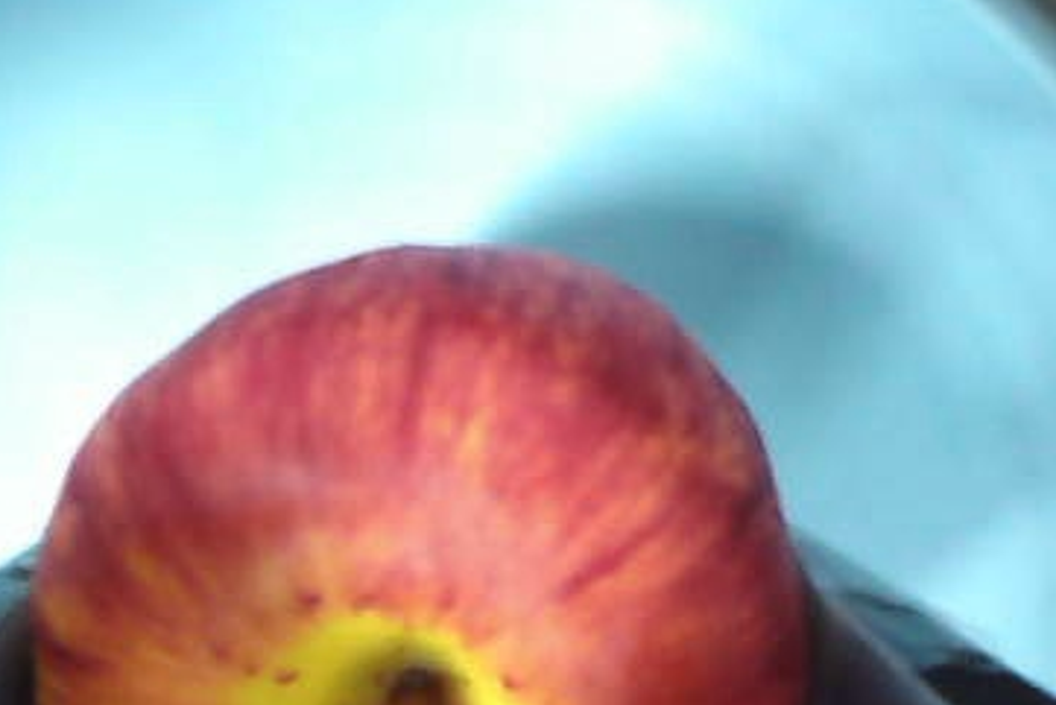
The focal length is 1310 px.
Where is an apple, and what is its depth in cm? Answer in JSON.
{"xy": [419, 592], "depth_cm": 9.4}
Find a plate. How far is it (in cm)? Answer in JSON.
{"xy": [317, 19], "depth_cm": 18.2}
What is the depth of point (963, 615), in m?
0.164
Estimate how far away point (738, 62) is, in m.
0.169
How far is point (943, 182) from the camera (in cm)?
16.2
